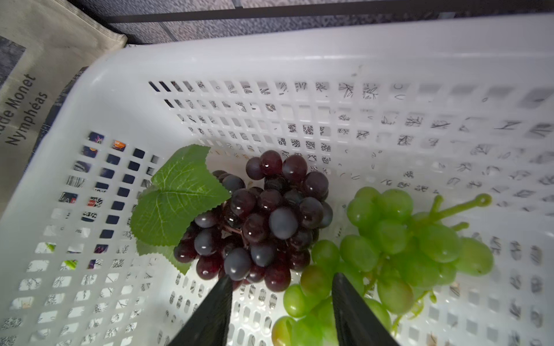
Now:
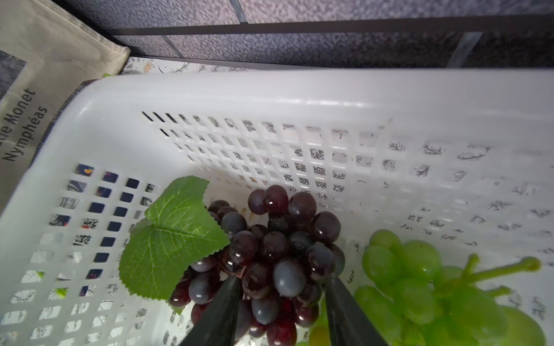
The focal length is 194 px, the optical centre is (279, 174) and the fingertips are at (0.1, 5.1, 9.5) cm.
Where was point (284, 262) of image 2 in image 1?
[278, 209]
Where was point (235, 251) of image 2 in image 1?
[235, 205]
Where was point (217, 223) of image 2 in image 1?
[218, 181]
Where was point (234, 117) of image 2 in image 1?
[233, 78]
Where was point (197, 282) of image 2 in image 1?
[201, 235]
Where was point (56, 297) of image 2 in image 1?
[67, 269]
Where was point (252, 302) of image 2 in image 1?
[252, 249]
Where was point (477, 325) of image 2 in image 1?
[439, 249]
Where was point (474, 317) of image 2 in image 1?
[437, 243]
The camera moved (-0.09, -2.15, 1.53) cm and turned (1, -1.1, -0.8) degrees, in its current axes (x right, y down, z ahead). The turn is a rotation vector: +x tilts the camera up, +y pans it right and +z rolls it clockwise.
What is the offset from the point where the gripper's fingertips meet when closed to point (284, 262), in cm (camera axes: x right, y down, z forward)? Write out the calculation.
Match in image 1: (278, 209)
Lens distortion: small
Without the rotation = (278, 209) rotated by (-1, 1.1, 0.8) degrees = (281, 213)
Parallax in y = 213 - 262 = -49 px
Pixels from centre = 213 - 174 = 39 px
Depth = (focal length * move down - pixels from centre * move ahead) / parallax = (194 * (-2.15) - 39 * 1.53) / (-49) = (-417.1 - 59.67) / (-49) = -476.77 / (-49) = 9.7 cm
Right of the camera: about 0.2 cm
Down from the camera: about 4.1 cm
From the fingertips = (right, down, depth) - fingertips = (0.2, 4.1, 9.7) - (0.1, 5.1, 9.5) = (0.1, -1.0, 0.2) cm
If I closed now, would that point be between the fingertips? maybe
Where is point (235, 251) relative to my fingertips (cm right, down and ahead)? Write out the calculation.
Match in image 1: (235, 205)
Lens distortion: small
Without the rotation = (235, 205) rotated by (-1, 1.1, 0.8) degrees = (238, 208)
Parallax in y = 208 - 251 = -43 px
Pixels from centre = 208 - 174 = 34 px
Depth = (focal length * move down - pixels from centre * move ahead) / parallax = (194 * (-2.15) - 34 * 1.53) / (-43) = (-417.1 - 52.02) / (-43) = -469.12 / (-43) = 10.9 cm
Right of the camera: about -2.5 cm
Down from the camera: about 4.0 cm
From the fingertips = (right, down, depth) - fingertips = (-2.5, 4.0, 10.9) - (0.1, 5.1, 9.5) = (-2.6, -1.1, 1.4) cm
If I closed now, would that point be between the fingertips? no
